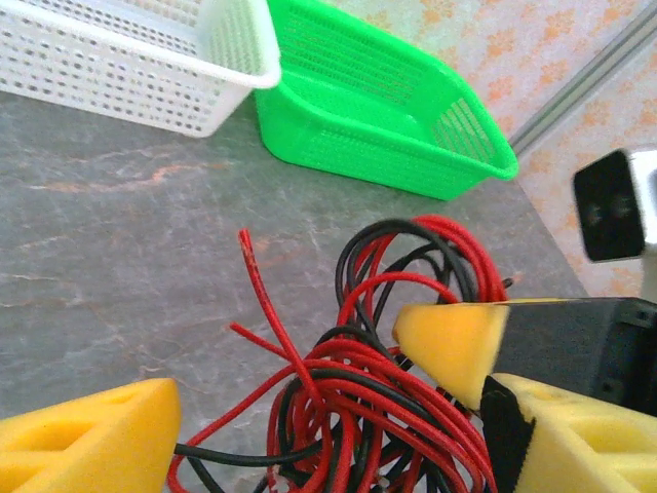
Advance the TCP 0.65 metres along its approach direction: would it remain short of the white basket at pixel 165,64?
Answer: no
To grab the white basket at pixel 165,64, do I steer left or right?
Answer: left
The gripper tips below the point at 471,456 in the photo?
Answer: no
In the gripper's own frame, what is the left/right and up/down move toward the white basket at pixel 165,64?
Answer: left 0.127 metres and up 0.065 metres
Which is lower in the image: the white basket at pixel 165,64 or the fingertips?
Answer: the fingertips
